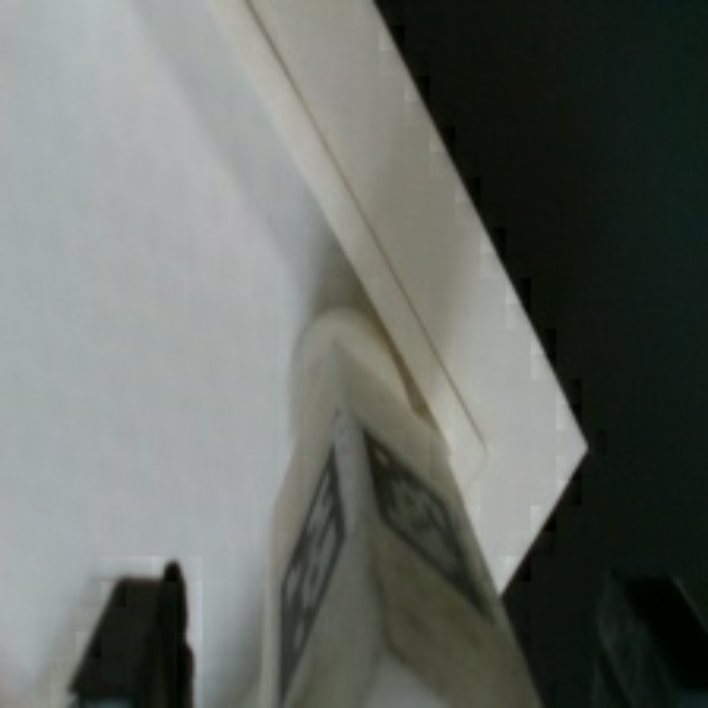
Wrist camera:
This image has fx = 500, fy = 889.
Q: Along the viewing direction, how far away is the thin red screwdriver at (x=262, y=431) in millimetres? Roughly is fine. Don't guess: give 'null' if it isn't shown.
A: null
Q: i need the depth for the surface at (x=551, y=412)
In millimetres, please. Roughly is fine.
A: about 134 millimeters
Q: Find the difference in distance from the camera, the surface at (x=257, y=238) versus the leg at (x=387, y=523). In millimetres, please. Roughly is fine. Don't guess: give 'null' if it isn't shown.
A: about 69 millimeters
